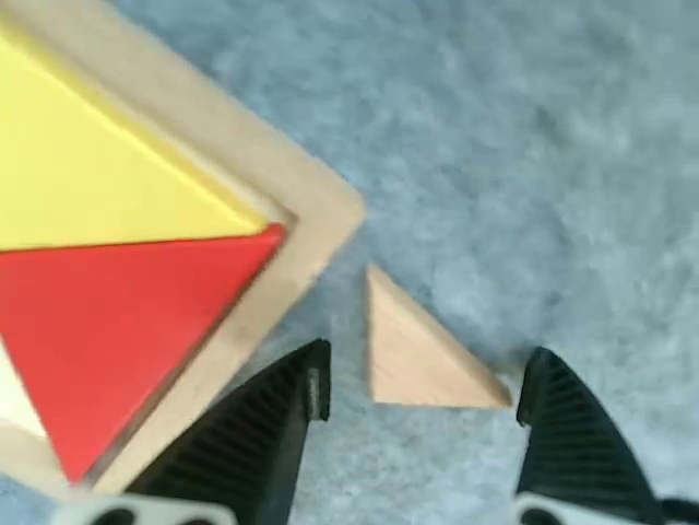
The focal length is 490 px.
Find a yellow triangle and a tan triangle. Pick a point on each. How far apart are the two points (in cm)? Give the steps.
Yellow triangle: pixel (89, 177), depth ≈ 9.8 cm
Tan triangle: pixel (421, 365), depth ≈ 11.4 cm
Offset across the image ≈ 7.9 cm
Depth offset = 11.4 - 9.8 = 1.6 cm
Total distance = √(offset across the image² + depth offset²) = √(7.9² + 1.6²) = 8.1 cm
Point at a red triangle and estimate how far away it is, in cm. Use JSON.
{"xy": [101, 319], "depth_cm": 11.2}
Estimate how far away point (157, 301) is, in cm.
10.9
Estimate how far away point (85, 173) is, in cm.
9.7
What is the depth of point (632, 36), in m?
0.09
